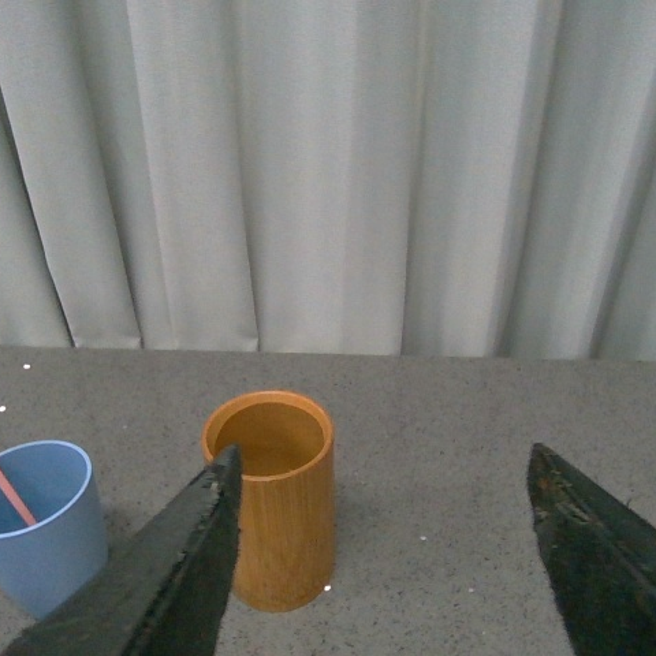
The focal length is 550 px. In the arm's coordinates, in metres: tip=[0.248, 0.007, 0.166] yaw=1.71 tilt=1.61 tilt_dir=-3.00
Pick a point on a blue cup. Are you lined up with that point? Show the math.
Blue cup: at (43, 561)
Going straight down, the gripper lands: below the image
Offset right in the image ≈ -0.183 m
Offset up in the image ≈ 0.140 m
Image right, in the arm's axes = (cos(yaw), sin(yaw)) = (cos(1.71), sin(1.71)) = (-0.139, 0.990)
Image up, in the arm's axes = (-sin(yaw), cos(yaw)) = (-0.990, -0.139)
Move = offset right * image right + offset up * image up = -0.183 * (-0.139, 0.990) + 0.140 * (-0.990, -0.139) = (-0.113, -0.201) m
Target = tip + move = (0.248, 0.007) + (-0.113, -0.201) = (0.135, -0.194) m
Distance to move = sqrt((-0.113)^2 + (-0.201)^2) = 0.231 m
Lined up (within 0.02 m)? 0.231 >= 0.02, so no
